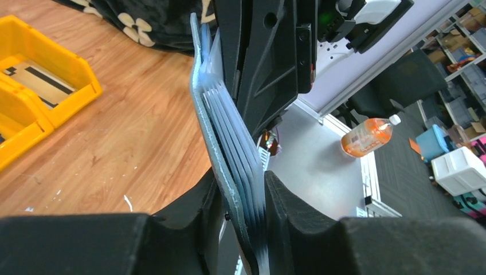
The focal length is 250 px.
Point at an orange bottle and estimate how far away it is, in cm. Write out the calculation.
Pixel: (370, 136)
Edge pixels: (345, 151), (399, 117)
Apparent span = √((399 − 345)² + (151 − 117)²) = 64 px
Real span ≈ 20.6 cm
Depth = focal length × real span / apparent span = 250 × 20.6 / 64 = 80.5 cm
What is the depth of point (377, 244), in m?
0.032
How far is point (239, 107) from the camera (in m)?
0.144
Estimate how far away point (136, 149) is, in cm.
50.2
